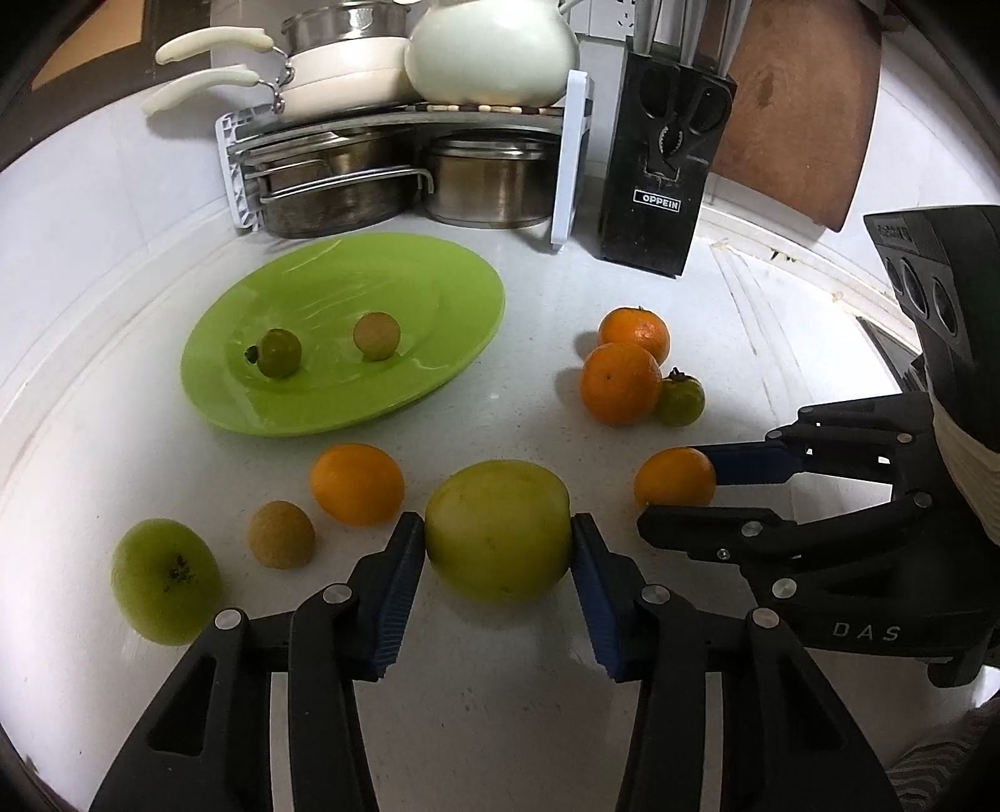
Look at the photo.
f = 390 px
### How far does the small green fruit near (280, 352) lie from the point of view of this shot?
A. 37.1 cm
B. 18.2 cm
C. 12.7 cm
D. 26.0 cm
B

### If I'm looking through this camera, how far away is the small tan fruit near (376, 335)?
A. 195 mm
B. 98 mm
A

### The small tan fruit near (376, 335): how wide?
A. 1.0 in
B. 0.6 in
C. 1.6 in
A

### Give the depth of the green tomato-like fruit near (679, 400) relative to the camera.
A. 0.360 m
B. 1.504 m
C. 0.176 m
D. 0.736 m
C

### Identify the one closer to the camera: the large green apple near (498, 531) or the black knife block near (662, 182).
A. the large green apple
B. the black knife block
A

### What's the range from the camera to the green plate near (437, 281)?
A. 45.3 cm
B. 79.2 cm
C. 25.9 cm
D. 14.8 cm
C

